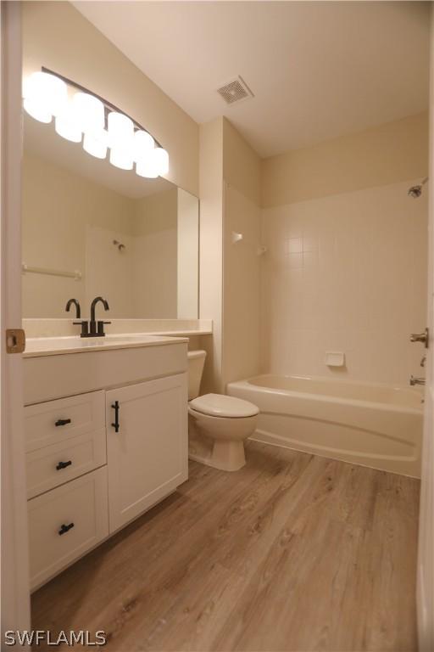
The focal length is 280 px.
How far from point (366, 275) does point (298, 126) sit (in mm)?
1364

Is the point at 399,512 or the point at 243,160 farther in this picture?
the point at 243,160

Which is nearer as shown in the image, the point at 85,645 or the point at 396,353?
the point at 85,645

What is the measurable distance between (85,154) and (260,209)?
174cm

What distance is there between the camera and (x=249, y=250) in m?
2.62

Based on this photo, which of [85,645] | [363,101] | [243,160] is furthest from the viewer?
[243,160]

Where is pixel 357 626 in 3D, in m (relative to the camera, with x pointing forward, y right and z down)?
(0.85, 0.43, 0.92)

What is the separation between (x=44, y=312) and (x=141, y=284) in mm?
668

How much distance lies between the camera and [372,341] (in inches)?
91.7

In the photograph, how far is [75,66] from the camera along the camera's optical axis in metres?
1.45

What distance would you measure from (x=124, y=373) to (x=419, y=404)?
212cm

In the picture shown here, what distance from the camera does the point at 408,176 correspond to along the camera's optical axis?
7.19ft

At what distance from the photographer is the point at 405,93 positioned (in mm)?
1936

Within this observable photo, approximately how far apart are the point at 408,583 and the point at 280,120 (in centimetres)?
286

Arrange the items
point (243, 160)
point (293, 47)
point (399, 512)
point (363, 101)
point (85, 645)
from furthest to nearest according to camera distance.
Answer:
1. point (243, 160)
2. point (363, 101)
3. point (293, 47)
4. point (399, 512)
5. point (85, 645)

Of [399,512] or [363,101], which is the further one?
[363,101]

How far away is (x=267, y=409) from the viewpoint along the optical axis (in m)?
2.13

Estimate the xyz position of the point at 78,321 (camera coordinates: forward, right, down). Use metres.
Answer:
(1.50, -0.75, -0.03)

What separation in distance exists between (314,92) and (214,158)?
32.3 inches

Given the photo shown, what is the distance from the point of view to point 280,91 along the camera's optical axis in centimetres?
193

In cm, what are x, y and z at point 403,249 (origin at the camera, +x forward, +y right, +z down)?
(222, 149, -62)

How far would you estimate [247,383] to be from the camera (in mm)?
2367

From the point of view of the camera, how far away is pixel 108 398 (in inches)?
42.1
